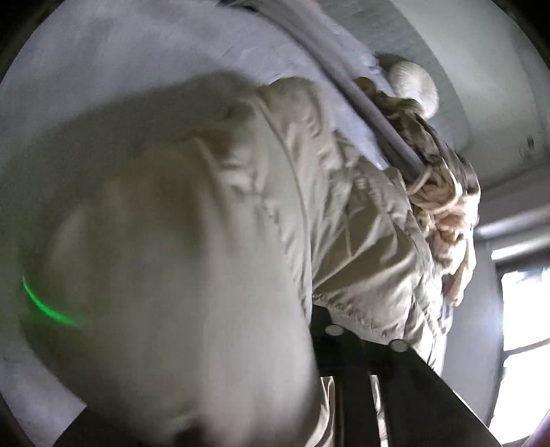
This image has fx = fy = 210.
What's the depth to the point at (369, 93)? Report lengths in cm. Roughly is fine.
It's about 38 centimetres away.
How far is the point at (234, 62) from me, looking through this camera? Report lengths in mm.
The point at (234, 62) sits about 157 millimetres away.
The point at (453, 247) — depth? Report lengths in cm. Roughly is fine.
I'd say 45 centimetres.
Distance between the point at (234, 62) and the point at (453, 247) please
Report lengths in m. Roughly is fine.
Just about 0.66 metres.
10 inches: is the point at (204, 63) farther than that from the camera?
no
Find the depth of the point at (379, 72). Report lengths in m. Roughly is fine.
Somewhere near 0.82 metres.
